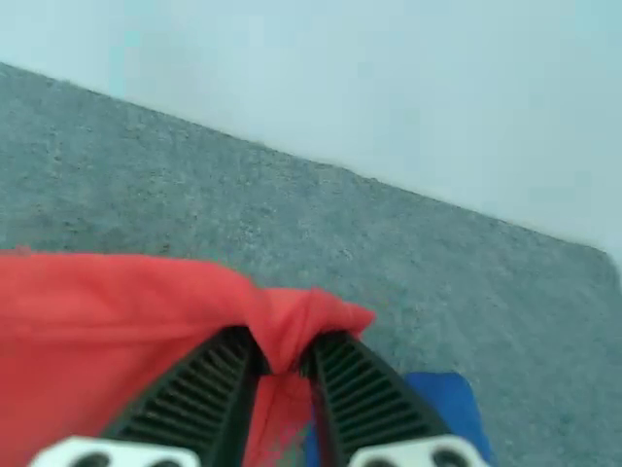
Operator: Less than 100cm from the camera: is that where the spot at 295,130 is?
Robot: Yes
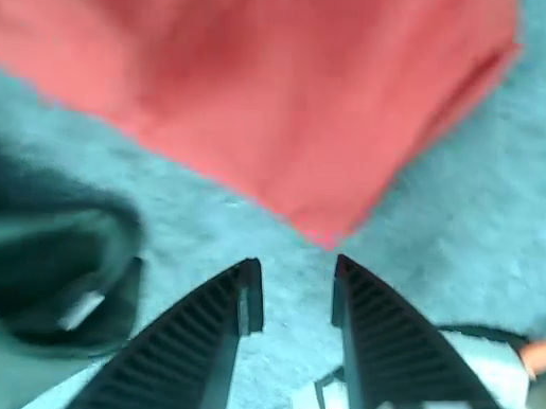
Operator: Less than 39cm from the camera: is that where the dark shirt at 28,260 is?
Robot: Yes
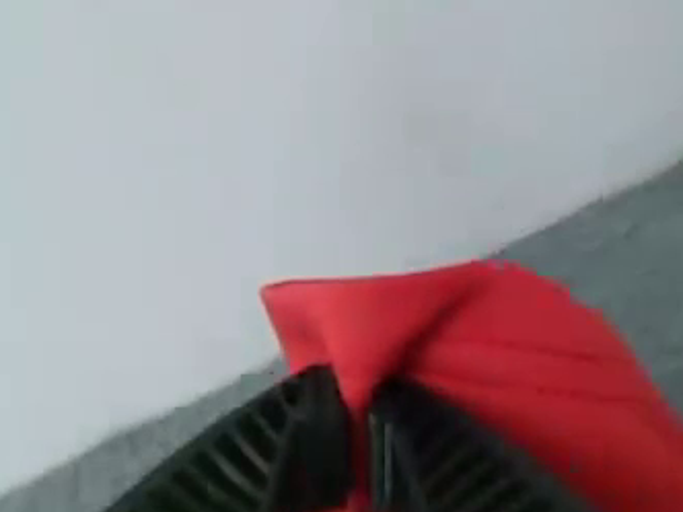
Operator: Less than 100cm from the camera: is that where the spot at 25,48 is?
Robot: Yes
